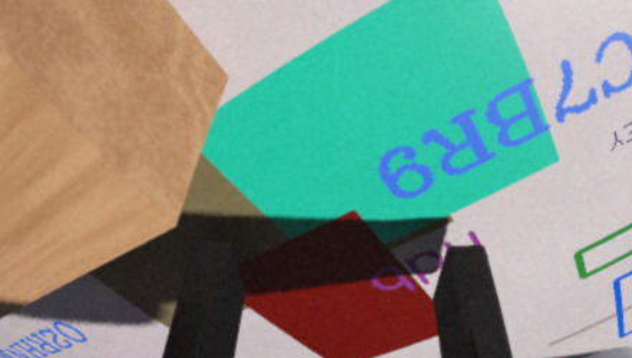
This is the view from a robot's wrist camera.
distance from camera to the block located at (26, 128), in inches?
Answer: 1.5
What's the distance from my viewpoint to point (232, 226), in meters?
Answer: 0.096
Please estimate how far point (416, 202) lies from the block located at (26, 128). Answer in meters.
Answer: 0.074
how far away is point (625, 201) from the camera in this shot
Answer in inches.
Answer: 3.6
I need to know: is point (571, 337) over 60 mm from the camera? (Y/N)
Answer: Y
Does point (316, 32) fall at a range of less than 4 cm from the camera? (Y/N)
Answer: N
